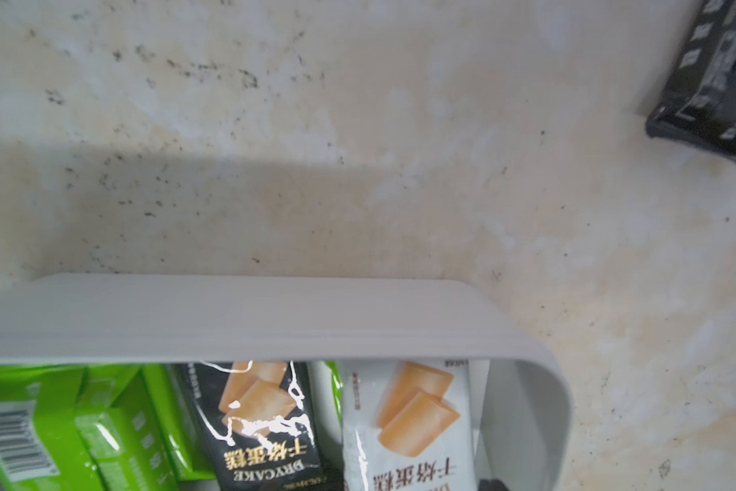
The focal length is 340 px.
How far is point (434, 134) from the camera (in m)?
0.12
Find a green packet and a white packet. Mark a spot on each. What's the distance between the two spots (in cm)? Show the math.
Green packet: pixel (178, 427), depth ≈ 12.5 cm
White packet: pixel (407, 427), depth ≈ 11.5 cm
Gap across the image ≈ 8.4 cm
Depth gap = 12.5 − 11.5 = 1.0 cm
Total distance = √(gap across the image² + depth gap²) = √(8.4² + 1.0²) = 8.5 cm
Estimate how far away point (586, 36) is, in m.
0.12
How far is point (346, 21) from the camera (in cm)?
10.8
